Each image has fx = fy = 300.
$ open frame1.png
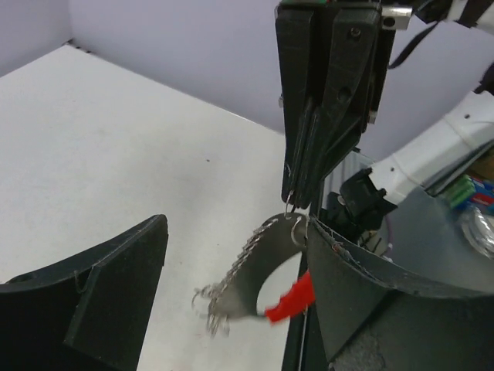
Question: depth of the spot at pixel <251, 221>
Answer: 571 millimeters

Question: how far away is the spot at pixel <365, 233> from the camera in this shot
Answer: 627 millimeters

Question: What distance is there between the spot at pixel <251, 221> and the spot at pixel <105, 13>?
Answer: 633 millimeters

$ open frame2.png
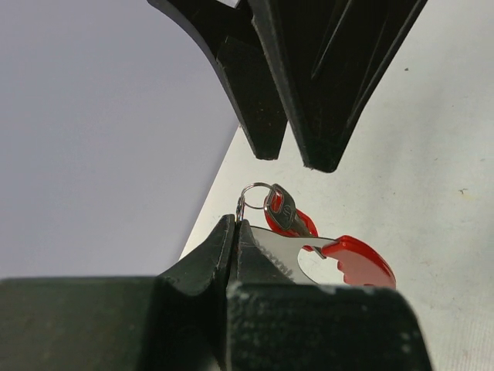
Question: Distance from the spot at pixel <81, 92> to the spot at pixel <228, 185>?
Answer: 388 millimeters

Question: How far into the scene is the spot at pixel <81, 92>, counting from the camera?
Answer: 636 millimeters

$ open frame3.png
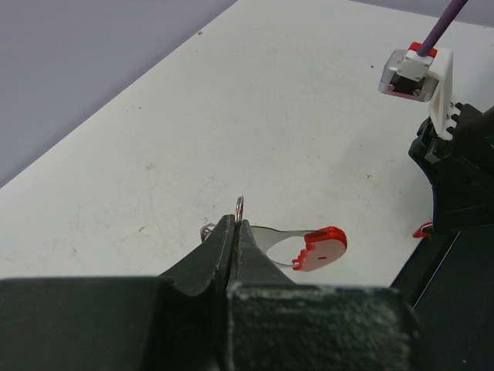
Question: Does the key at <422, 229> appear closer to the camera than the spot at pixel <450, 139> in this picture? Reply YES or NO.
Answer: NO

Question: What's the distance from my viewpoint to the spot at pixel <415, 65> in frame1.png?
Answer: 645 millimeters

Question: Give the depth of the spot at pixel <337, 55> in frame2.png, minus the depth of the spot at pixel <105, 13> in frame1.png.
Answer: -637 millimeters

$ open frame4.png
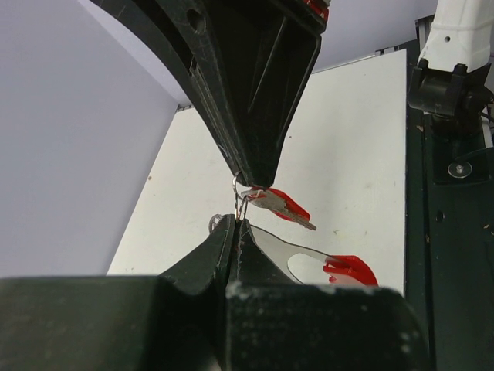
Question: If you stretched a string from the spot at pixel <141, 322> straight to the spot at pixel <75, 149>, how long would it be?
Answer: 831 millimeters

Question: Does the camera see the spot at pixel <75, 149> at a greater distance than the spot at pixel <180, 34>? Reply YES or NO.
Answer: YES

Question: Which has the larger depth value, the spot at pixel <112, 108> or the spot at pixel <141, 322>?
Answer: The spot at pixel <112, 108>

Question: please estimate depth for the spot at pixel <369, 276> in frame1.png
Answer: 78 millimeters

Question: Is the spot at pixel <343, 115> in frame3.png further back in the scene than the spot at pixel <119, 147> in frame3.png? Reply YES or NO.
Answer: NO

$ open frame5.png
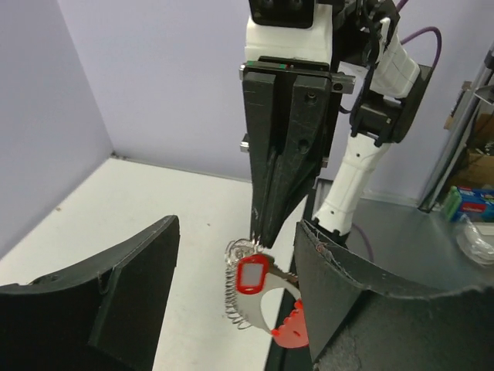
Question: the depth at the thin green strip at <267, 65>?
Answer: 202 millimeters

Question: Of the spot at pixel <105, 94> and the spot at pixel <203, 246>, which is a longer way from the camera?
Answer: The spot at pixel <105, 94>

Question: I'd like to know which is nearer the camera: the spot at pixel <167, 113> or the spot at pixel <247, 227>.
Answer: The spot at pixel <247, 227>

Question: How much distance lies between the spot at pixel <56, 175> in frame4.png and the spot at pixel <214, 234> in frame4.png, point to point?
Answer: 731 millimeters

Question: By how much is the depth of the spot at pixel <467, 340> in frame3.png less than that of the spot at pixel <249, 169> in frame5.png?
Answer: 645 millimeters

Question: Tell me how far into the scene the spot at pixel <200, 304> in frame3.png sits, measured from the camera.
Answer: 46 millimeters

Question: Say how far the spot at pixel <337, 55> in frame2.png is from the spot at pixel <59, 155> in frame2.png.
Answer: 662 millimeters

